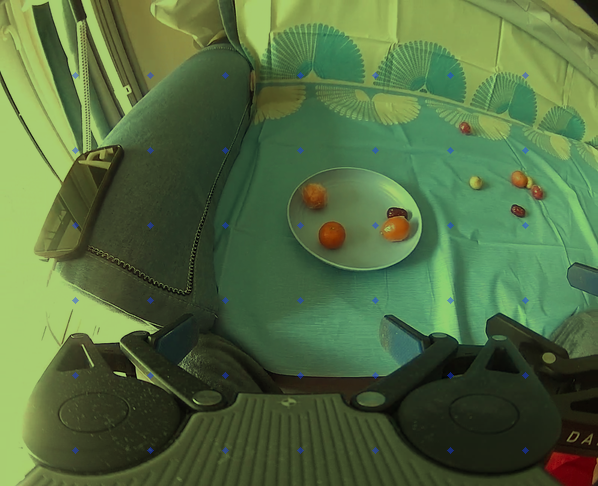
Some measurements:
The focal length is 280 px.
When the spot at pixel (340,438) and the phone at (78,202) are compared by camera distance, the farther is the phone at (78,202).
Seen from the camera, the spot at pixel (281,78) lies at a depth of 609 mm.
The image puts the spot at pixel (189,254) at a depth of 327 mm.
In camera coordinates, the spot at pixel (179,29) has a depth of 515 mm.
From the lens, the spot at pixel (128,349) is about 79 mm away.
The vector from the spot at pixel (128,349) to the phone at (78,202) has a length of 253 mm.
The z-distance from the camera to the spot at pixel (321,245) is 380 mm.
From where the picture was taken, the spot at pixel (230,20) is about 515 mm away.
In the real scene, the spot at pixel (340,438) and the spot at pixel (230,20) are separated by 792 mm, point to point.
